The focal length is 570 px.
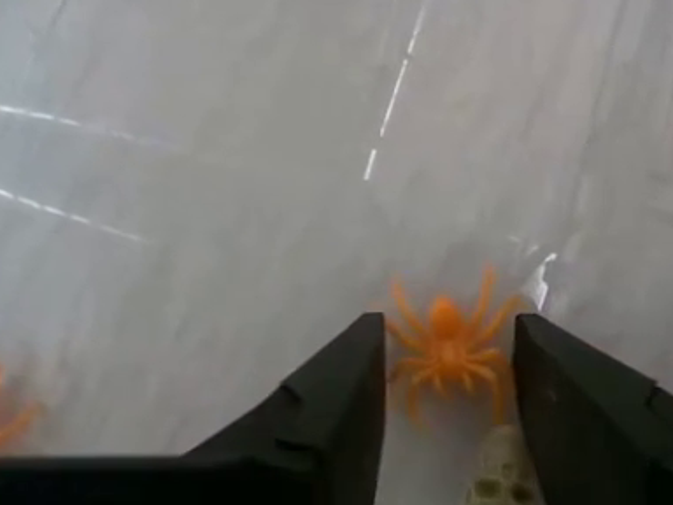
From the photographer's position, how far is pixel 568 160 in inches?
4.33

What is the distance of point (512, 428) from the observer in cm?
10.2

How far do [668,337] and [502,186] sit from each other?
0.140ft

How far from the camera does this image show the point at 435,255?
0.112m

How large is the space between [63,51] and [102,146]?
0.026m

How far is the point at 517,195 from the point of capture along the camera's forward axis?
111 millimetres

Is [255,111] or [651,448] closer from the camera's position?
[651,448]

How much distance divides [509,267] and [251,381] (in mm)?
55

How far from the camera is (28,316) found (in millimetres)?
126

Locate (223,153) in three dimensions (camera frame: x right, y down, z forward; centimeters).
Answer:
(-2.4, -2.1, 12.4)

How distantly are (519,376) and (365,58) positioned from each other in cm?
7.3

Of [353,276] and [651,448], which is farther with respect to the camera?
[353,276]

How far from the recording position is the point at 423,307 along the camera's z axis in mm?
111

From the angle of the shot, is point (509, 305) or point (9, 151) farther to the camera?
point (9, 151)

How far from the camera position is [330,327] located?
11.4 cm

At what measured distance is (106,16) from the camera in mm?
136

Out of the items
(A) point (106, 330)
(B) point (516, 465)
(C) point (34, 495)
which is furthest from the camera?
(A) point (106, 330)

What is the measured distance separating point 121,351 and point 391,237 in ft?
0.196

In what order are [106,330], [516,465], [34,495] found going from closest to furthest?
[34,495], [516,465], [106,330]

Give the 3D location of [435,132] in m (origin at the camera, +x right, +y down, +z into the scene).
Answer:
(0.021, -0.025, 0.116)

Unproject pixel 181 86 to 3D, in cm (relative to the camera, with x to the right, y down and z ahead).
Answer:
(-3.4, -3.7, 12.9)

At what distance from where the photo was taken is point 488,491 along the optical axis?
101 mm
